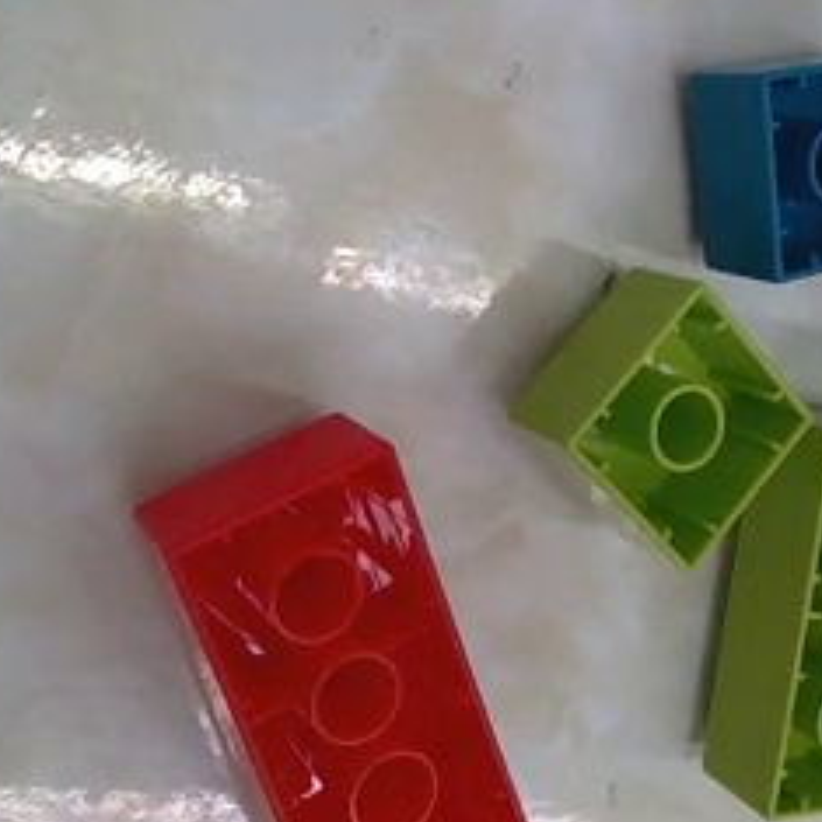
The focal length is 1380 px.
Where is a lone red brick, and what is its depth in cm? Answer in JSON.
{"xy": [348, 673], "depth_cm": 18.2}
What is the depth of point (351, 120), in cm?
19.6
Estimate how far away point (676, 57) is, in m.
0.221
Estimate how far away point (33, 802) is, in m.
0.186
